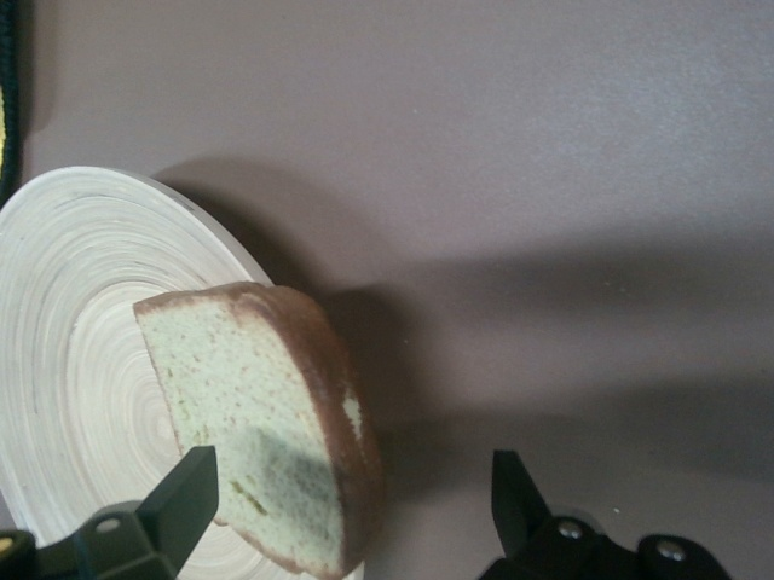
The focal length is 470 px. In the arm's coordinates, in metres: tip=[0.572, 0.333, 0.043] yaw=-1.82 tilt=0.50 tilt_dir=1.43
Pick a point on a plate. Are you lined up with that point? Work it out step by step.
Plate: at (98, 241)
Spot straight below the gripper: (359, 462)
Offset right in the image ≈ -0.173 m
Offset up in the image ≈ 0.074 m
Image right, in the arm's axes = (cos(yaw), sin(yaw)) = (cos(-1.82), sin(-1.82)) = (-0.247, -0.969)
Image up, in the arm's axes = (-sin(yaw), cos(yaw)) = (0.969, -0.247)
Move = offset right * image right + offset up * image up = -0.173 * (-0.247, -0.969) + 0.074 * (0.969, -0.247) = (0.114, 0.149) m
Target = tip + move = (0.572, 0.333) + (0.114, 0.149) = (0.686, 0.482) m
Length of the move = sqrt(0.114^2 + 0.149^2) = 0.188 m
Lined up (within 0.02 m)? 0.188 >= 0.02, so no
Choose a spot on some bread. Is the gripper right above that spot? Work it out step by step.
Bread: at (256, 375)
Spot straight below the gripper: (359, 462)
Offset right in the image ≈ -0.032 m
Offset up in the image ≈ 0.031 m
Image right, in the arm's axes = (cos(yaw), sin(yaw)) = (cos(-1.82), sin(-1.82)) = (-0.247, -0.969)
Image up, in the arm's axes = (-sin(yaw), cos(yaw)) = (0.969, -0.247)
Move = offset right * image right + offset up * image up = -0.032 * (-0.247, -0.969) + 0.031 * (0.969, -0.247) = (0.038, 0.023) m
Target = tip + move = (0.572, 0.333) + (0.038, 0.023) = (0.610, 0.356) m
Length of the move = sqrt(0.038^2 + 0.023^2) = 0.044 m
Lined up (within 0.02 m)? 0.044 >= 0.02, so no
